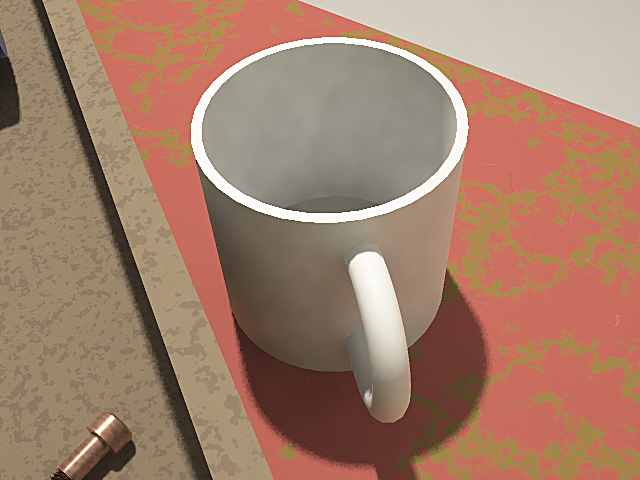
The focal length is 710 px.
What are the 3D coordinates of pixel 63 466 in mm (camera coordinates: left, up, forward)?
(74, -65, 207)

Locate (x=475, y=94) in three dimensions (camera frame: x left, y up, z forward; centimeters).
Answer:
(-7.1, 6.6, 32.5)

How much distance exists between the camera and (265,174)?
10.24 inches

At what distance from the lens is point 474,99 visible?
32.3 cm

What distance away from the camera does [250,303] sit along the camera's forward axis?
224 mm

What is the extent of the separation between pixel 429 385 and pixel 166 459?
0.086 m

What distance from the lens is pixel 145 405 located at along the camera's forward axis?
9.01 inches

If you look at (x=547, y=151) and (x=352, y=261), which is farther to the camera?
(x=547, y=151)

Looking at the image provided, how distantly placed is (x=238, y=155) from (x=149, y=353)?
0.073 m

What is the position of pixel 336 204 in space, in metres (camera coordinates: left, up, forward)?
(-0.006, 0.014, 0.280)

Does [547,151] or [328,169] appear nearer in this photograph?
[328,169]

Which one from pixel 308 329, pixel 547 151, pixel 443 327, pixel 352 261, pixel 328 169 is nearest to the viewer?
pixel 352 261

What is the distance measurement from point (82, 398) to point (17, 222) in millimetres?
88

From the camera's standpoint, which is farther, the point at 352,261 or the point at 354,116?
the point at 354,116

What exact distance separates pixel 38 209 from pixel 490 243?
7.02 inches

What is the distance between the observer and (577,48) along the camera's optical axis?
1618 mm

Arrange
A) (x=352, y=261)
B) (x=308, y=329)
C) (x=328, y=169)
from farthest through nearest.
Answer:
(x=328, y=169)
(x=308, y=329)
(x=352, y=261)

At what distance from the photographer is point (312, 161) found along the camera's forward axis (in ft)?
0.875

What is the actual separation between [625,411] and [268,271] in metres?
0.121

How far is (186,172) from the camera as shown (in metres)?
0.300

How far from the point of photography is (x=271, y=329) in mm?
228

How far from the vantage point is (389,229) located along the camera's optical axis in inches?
7.33

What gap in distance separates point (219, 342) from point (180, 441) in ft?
0.125
